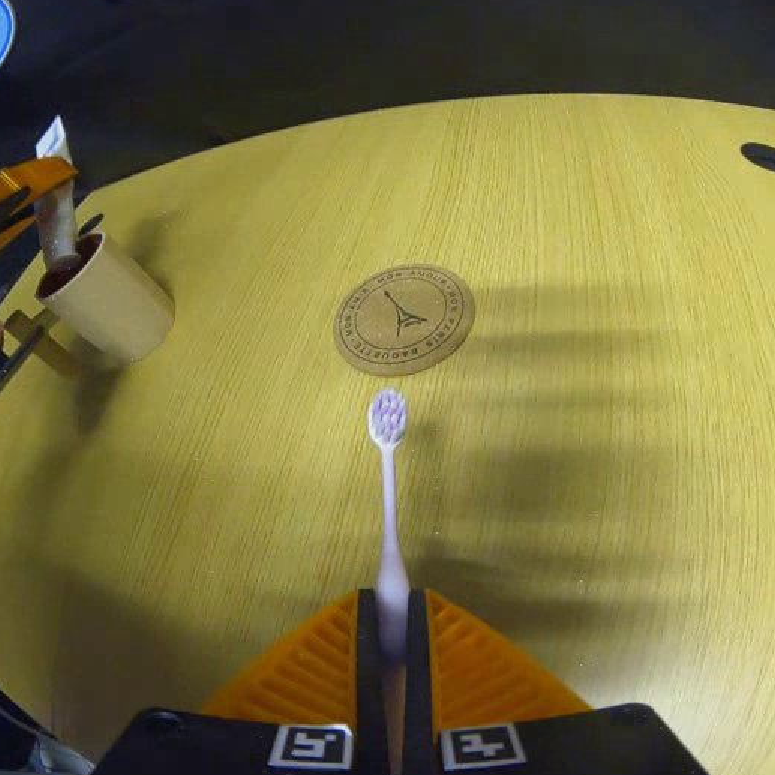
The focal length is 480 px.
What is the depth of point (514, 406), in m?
0.252
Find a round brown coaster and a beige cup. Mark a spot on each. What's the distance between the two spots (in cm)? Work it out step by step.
Round brown coaster: pixel (406, 312), depth ≈ 31.1 cm
Beige cup: pixel (107, 297), depth ≈ 33.0 cm
Gap across the image ≈ 23.2 cm
Depth gap = 33.0 − 31.1 = 1.9 cm
Total distance = √(gap across the image² + depth gap²) = √(23.2² + 1.9²) = 23.3 cm
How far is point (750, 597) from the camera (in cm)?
15.3
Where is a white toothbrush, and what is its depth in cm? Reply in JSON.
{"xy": [387, 409], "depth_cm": 18.6}
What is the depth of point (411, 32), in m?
0.343
